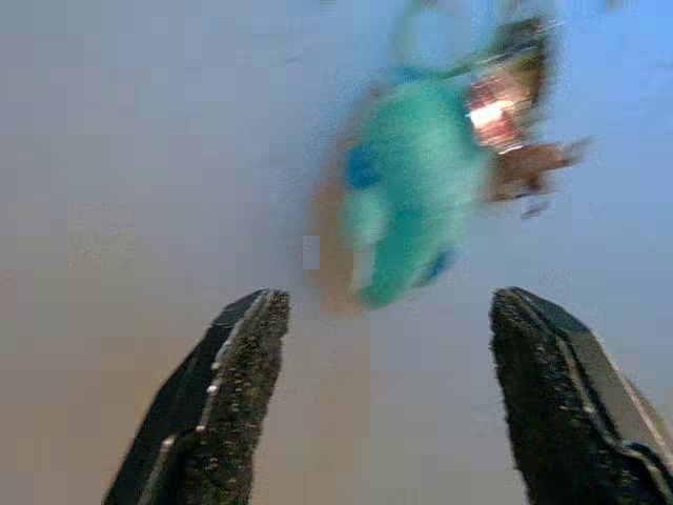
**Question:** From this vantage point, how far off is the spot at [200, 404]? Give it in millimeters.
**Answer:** 71 millimetres

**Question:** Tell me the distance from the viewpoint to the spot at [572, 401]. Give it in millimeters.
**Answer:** 73 millimetres

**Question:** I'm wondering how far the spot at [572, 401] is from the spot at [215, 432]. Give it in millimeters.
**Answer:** 61 millimetres

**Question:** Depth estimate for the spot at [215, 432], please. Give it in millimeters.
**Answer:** 72 millimetres

